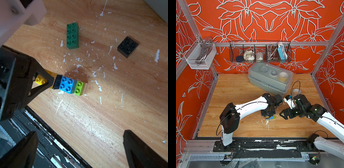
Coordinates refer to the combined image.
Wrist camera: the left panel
Side to side, the width of the long dark green brick near <72, 35> is about 4 centimeters.
The depth of the long dark green brick near <72, 35> is 27 centimeters.
The distance separating the long dark green brick near <72, 35> and the square black brick near <127, 46> is roughly 15 centimeters.
From where the picture was taken, the square black brick near <127, 46> is about 22 centimeters away.
